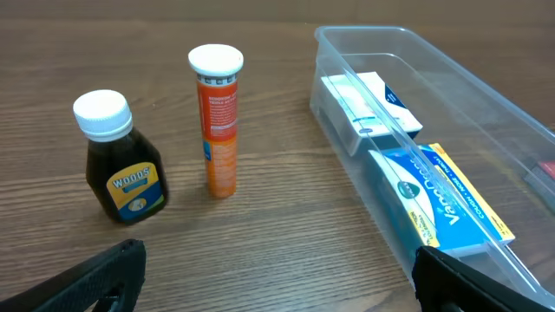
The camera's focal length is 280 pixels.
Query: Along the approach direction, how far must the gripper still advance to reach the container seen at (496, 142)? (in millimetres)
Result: Approx. 173 millimetres.
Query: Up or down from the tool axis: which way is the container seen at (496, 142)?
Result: Down.
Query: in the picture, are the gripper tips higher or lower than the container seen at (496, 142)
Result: Lower.
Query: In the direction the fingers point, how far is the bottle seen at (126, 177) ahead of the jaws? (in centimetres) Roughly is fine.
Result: Approx. 10 centimetres.
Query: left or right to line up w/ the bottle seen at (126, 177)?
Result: Left.
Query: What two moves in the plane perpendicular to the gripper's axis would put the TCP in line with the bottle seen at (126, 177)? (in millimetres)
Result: Left 108 millimetres, down 28 millimetres.
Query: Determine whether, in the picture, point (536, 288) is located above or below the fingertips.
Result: Below.
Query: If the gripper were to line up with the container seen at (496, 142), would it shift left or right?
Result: Right.
